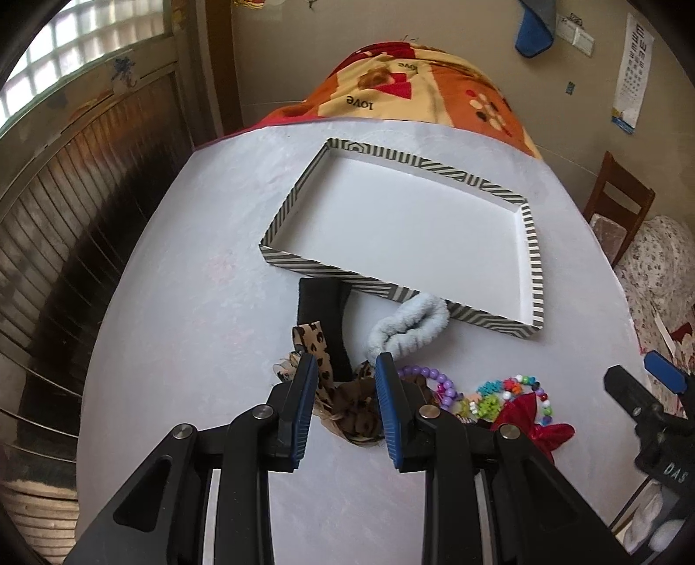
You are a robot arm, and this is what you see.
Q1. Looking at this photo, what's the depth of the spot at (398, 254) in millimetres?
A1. Roughly 323 mm.

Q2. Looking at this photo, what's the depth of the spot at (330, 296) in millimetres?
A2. Maybe 256 mm.

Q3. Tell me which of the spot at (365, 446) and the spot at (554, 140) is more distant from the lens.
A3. The spot at (554, 140).

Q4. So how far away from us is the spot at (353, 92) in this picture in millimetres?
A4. Approximately 448 mm.

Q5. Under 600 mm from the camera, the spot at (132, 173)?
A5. yes

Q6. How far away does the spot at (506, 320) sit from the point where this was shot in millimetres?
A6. It's roughly 245 mm from the lens.

